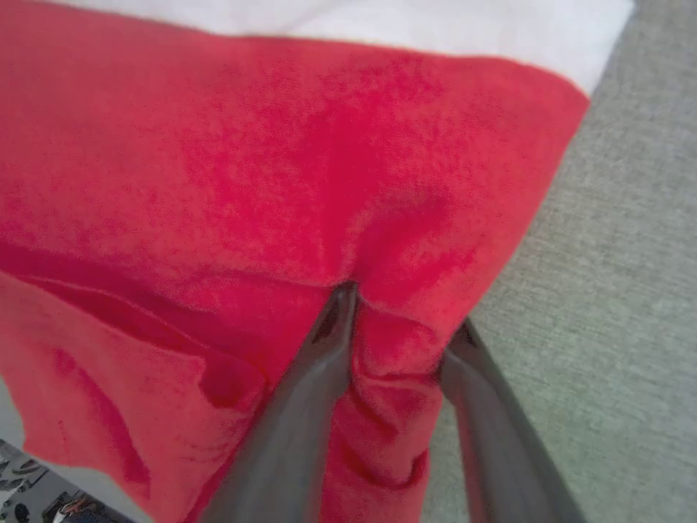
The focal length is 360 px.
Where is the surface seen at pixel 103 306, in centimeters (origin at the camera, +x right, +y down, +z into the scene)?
(-7.6, 1.4, 11.8)

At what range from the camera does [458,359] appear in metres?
0.074

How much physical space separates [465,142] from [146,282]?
0.104 metres

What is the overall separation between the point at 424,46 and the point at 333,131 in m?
0.031

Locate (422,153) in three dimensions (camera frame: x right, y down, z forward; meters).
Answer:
(0.018, -0.026, 0.087)

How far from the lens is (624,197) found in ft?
0.273

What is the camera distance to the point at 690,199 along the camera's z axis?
3.11 inches

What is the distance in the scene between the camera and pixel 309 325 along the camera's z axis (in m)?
0.102

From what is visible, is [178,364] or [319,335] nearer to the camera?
[319,335]

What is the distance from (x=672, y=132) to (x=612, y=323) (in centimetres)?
4.9

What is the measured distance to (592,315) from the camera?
0.283 feet

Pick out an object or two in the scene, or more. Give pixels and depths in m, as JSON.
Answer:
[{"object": "red fabric", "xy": [242, 181], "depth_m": 0.105}]

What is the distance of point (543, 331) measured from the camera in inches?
3.53

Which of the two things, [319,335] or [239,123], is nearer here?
[319,335]

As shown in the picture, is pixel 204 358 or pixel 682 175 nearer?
pixel 682 175

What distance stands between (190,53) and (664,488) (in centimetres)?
17.4

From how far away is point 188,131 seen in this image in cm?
10.8

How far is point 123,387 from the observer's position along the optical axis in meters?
0.114
